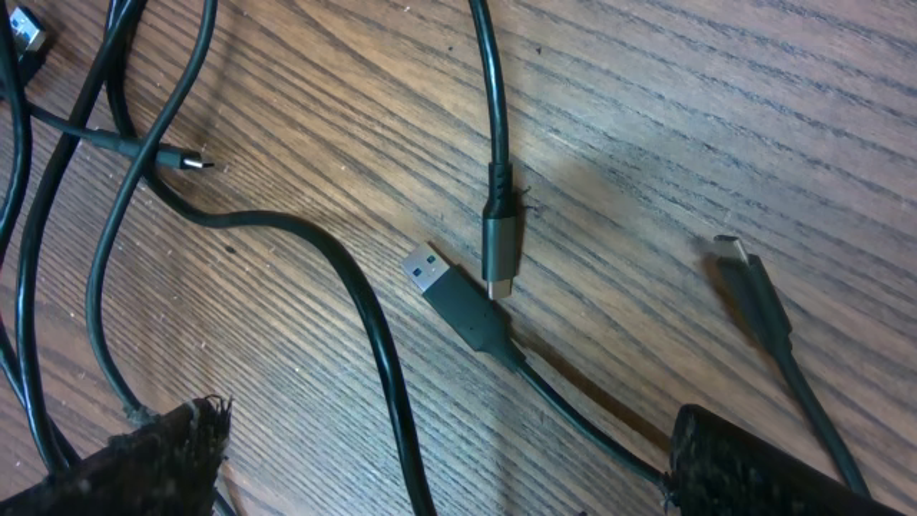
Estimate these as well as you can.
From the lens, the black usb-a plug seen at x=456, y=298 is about 14.7 cm away.
